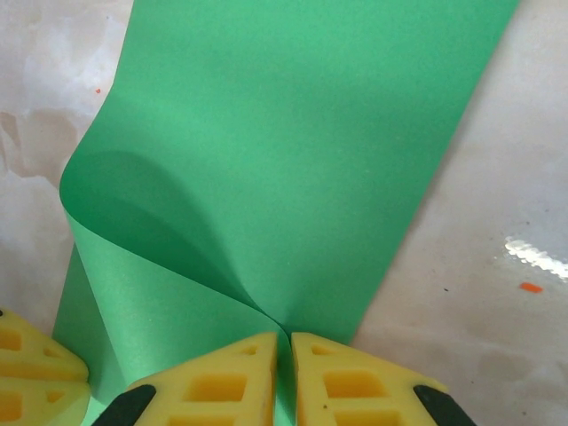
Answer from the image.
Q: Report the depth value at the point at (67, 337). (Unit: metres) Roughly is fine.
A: Around 0.12 m.
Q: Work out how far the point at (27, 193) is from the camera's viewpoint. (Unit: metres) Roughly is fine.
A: Around 0.12 m.
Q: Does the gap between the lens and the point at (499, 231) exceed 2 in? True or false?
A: True.
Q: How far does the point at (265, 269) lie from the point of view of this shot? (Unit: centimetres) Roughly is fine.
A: Around 9 cm.
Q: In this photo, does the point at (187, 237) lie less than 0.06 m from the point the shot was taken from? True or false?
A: False.
